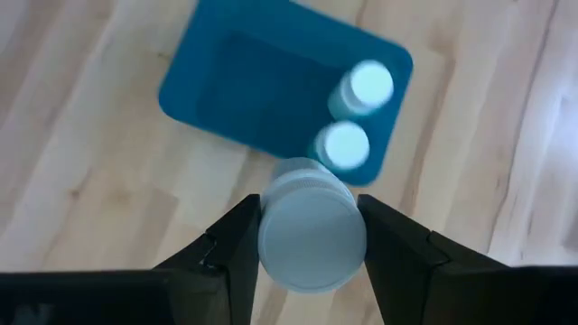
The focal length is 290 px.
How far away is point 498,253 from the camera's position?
1.030 feet

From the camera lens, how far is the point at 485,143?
12.78 inches

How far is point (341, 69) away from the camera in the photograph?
30.5cm

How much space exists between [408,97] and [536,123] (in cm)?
15.6

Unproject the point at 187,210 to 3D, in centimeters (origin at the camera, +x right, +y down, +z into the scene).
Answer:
(-9.6, 4.9, 28.5)

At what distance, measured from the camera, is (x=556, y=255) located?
32.2 cm

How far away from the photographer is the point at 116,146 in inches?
11.08

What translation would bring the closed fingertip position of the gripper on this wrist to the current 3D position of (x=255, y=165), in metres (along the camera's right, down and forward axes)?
(-0.042, -0.013, 0.185)

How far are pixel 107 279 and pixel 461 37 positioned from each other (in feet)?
1.316

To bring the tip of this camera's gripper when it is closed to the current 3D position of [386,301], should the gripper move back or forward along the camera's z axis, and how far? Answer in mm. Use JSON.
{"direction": "back", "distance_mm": 26}

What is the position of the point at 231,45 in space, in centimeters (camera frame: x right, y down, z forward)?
(-5.6, -11.5, 29.6)

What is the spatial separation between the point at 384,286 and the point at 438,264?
2.7cm

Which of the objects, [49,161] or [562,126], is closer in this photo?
[49,161]

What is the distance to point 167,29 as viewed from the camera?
29.8cm

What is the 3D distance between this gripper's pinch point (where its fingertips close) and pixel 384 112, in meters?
0.170

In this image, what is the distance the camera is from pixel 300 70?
30.3cm

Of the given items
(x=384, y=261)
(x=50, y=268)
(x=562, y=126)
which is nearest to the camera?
(x=384, y=261)

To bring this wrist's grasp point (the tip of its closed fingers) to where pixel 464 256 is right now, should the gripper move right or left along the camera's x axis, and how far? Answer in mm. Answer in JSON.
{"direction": "right", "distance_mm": 28}

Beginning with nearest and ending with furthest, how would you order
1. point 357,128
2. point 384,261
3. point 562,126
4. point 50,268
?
point 384,261, point 357,128, point 50,268, point 562,126

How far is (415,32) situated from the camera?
328 mm

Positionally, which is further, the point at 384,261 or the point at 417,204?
the point at 417,204

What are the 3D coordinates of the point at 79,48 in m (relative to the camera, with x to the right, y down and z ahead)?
(-0.201, -0.109, 0.284)

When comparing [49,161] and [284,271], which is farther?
[49,161]

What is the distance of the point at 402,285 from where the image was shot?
0.075m

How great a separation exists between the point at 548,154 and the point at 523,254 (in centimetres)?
11.6

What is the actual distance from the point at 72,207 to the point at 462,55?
0.436 metres

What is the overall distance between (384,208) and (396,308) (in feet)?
0.094
